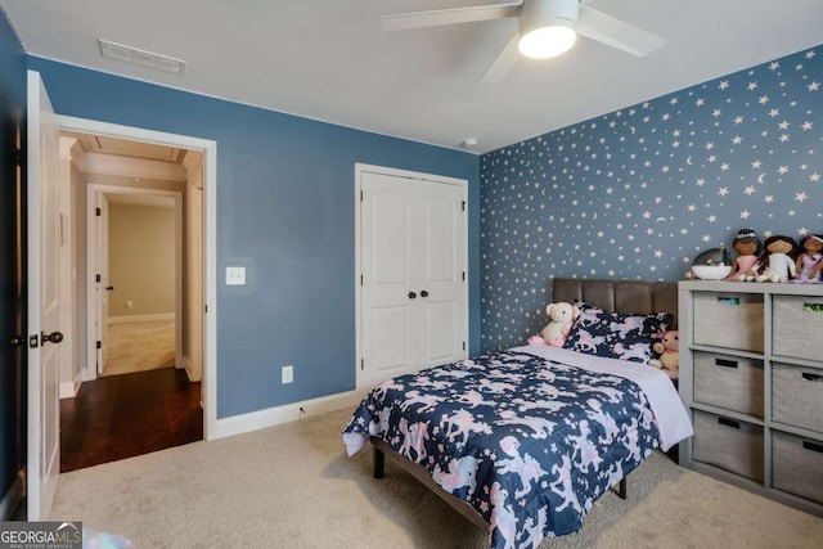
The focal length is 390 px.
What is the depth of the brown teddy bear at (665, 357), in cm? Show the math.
Opposite edges: (673, 330), (673, 380)
True size: about 32.2 cm
Apparent size = 380 - 330 = 50 px
Depth = focal length * true size / apparent size = 390 * 32.2 / 50 = 251.2 cm
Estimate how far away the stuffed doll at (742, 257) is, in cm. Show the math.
Opposite edges: (748, 228), (741, 280)
True size: about 31.1 cm
Apparent size = sqrt((748 - 741)^2 + (280 - 228)^2) = 52 px
Depth = focal length * true size / apparent size = 390 * 31.1 / 52 = 233.2 cm
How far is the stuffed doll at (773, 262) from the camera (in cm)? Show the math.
Opposite edges: (775, 235), (775, 282)
True size: about 26.0 cm
Apparent size = 282 - 235 = 47 px
Depth = focal length * true size / apparent size = 390 * 26.0 / 47 = 215.7 cm
